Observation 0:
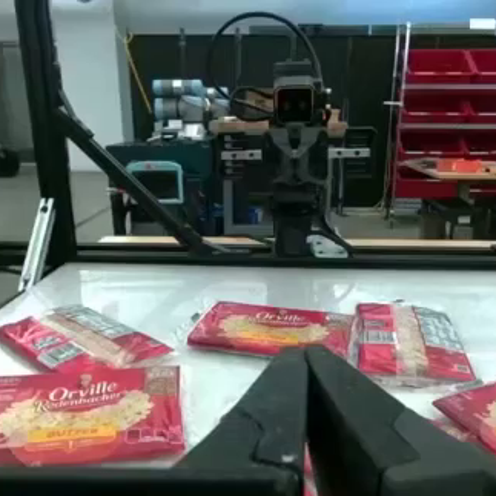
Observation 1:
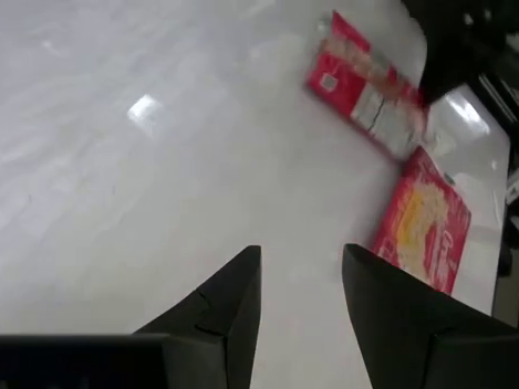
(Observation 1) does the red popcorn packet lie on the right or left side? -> right
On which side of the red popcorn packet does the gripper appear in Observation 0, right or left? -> right
